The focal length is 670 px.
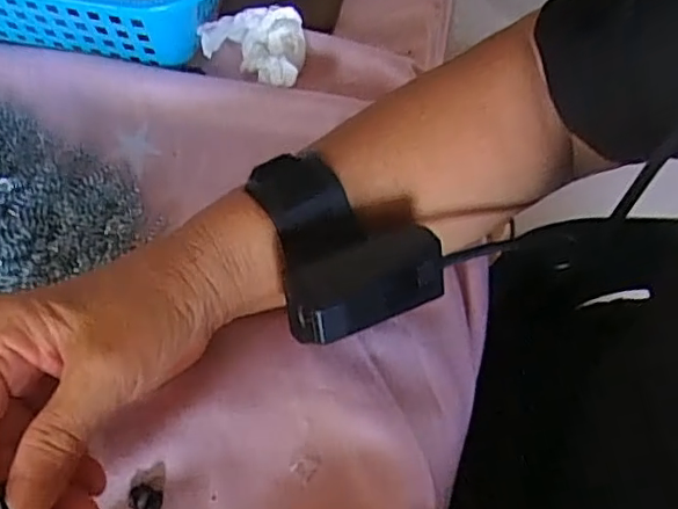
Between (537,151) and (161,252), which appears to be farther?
(537,151)

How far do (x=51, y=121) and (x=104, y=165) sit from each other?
0.159 feet

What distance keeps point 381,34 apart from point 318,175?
6.75 inches

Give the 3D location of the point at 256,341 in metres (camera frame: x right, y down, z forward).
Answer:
(-0.038, 0.040, 0.307)

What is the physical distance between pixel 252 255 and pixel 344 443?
0.297ft

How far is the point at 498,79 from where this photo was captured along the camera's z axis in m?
0.33

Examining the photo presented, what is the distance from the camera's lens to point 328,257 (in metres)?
0.28

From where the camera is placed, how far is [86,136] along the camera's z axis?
375 millimetres

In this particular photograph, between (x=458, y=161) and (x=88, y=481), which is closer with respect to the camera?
(x=88, y=481)

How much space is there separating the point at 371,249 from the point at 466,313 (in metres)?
0.08

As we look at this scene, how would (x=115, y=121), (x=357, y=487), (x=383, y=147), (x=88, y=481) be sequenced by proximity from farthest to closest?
(x=115, y=121) → (x=383, y=147) → (x=357, y=487) → (x=88, y=481)

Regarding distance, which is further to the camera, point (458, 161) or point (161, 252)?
point (458, 161)

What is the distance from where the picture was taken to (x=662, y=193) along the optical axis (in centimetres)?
31.3

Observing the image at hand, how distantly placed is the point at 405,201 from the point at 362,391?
0.09 metres

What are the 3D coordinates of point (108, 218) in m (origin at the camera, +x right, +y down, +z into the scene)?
(-0.122, -0.019, 0.340)

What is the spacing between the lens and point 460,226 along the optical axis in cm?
33.7

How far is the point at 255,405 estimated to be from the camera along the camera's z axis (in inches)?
11.84

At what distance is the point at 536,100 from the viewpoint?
0.33 m

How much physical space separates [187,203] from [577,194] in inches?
8.49

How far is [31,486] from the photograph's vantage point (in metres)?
0.22

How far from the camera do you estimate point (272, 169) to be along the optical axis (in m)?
0.31

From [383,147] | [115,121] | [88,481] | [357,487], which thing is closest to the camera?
[88,481]

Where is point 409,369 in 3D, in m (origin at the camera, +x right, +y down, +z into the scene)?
(0.031, 0.052, 0.313)
